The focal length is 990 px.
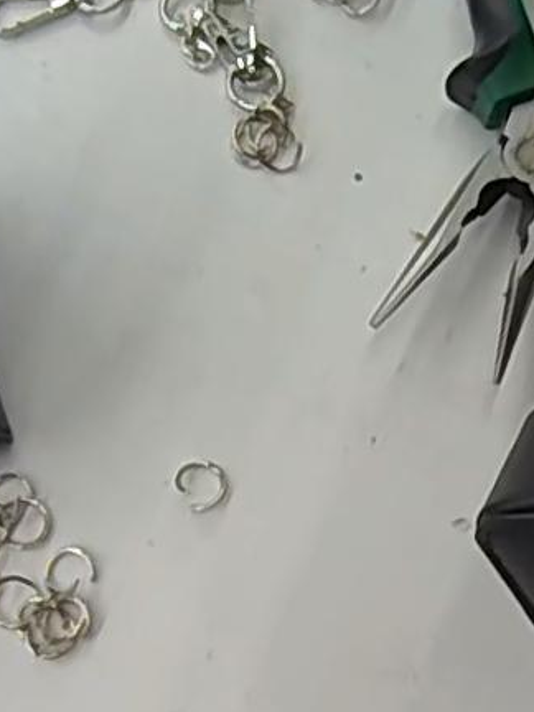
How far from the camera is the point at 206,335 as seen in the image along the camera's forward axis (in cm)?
25.8

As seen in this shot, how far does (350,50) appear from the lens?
28.1 centimetres

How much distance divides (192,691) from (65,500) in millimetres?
56

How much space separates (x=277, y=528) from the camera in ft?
0.793

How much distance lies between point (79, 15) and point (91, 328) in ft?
0.303

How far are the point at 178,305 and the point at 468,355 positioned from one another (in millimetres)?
76

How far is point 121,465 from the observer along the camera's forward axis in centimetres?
24.7

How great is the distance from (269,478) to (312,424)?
18 mm

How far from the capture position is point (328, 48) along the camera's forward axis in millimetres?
281

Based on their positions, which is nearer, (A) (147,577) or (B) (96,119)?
(A) (147,577)

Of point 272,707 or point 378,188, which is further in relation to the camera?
point 378,188

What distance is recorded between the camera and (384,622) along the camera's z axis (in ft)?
0.766

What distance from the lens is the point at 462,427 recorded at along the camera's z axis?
24.8 cm

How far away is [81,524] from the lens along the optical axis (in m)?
0.242

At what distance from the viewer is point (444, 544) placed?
23.9cm

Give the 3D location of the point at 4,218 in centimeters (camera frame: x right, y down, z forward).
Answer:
(-7.0, -3.6, 26.8)

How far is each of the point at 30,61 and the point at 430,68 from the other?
0.110 m

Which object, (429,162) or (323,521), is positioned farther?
(429,162)

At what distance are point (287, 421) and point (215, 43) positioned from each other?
0.354ft

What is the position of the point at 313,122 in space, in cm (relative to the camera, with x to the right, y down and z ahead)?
(1.3, -6.3, 27.5)

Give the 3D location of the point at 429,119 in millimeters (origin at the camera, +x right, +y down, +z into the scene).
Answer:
(44, -63, 273)
